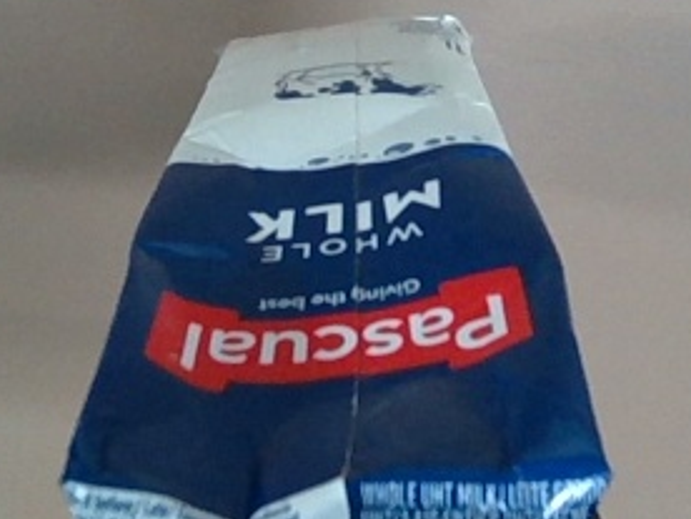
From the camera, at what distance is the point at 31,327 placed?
0.505 meters

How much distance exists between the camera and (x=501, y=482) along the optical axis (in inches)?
4.49

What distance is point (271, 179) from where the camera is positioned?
19.1 cm

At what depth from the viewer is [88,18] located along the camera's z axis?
0.431m

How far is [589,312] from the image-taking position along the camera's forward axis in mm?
497

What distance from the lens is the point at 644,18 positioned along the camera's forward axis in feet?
1.397

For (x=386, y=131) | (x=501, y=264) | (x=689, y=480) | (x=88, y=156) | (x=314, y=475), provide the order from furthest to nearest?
(x=689, y=480), (x=88, y=156), (x=386, y=131), (x=501, y=264), (x=314, y=475)

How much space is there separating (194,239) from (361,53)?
0.326ft

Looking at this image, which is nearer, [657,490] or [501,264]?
[501,264]

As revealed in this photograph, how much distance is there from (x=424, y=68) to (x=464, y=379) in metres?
0.122

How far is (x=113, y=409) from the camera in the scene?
132 mm

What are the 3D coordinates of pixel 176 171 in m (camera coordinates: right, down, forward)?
(-0.034, -0.018, 0.198)

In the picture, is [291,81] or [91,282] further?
[91,282]

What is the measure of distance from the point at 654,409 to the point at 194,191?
0.399m

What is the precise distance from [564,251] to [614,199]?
3.6cm

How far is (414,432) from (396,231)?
52 millimetres

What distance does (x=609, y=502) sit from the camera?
1.814ft

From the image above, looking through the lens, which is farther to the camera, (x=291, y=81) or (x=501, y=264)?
(x=291, y=81)

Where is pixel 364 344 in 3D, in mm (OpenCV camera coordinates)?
(3, 12, 141)

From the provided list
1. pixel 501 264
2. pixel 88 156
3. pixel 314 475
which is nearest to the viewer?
pixel 314 475

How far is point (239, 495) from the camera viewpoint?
11.8 cm

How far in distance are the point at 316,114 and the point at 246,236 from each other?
55 millimetres

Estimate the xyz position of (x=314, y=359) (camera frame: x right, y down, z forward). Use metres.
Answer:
(-0.004, 0.014, 0.139)
